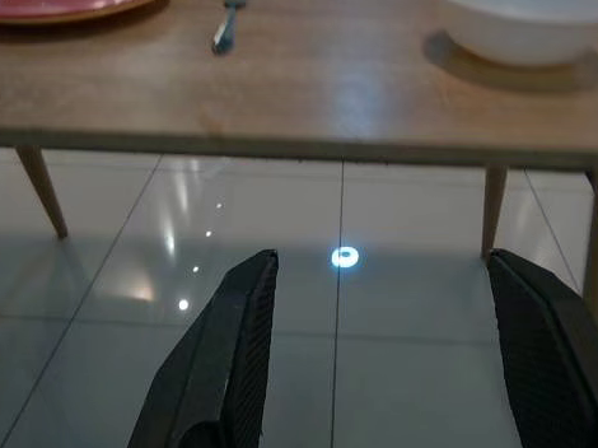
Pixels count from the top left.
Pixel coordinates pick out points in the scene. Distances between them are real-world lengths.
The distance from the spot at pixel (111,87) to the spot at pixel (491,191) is 85.7 cm.
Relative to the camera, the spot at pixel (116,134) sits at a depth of 31.7 cm.
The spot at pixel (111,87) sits 35.5 cm from the camera.
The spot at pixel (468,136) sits 30.7 cm from the camera.
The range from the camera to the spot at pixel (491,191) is 103.5 cm.
